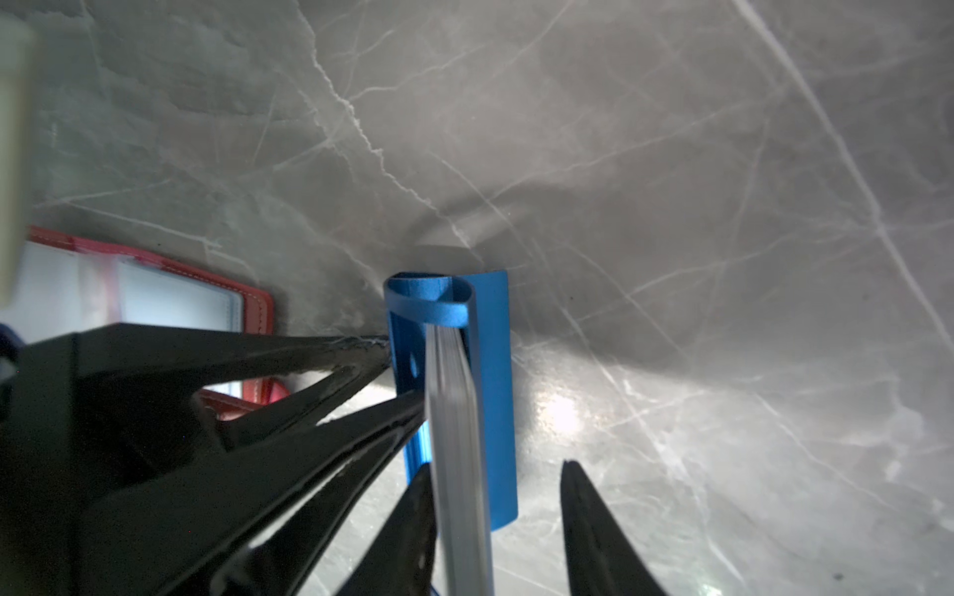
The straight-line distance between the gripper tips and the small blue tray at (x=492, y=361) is 4.1 centimeters.
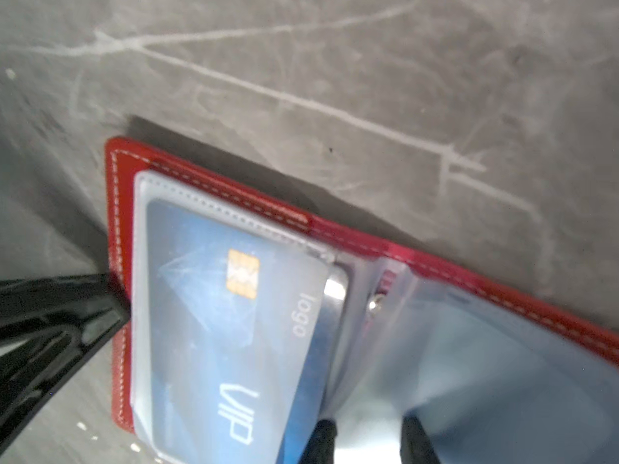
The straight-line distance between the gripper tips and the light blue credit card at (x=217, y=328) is 5.0 centimeters.
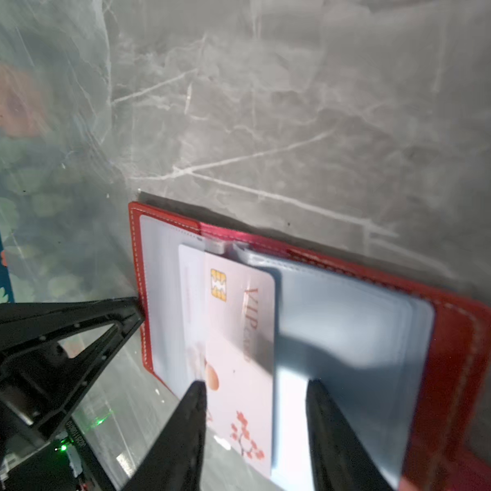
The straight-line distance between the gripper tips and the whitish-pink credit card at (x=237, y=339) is 2.8 centimeters.
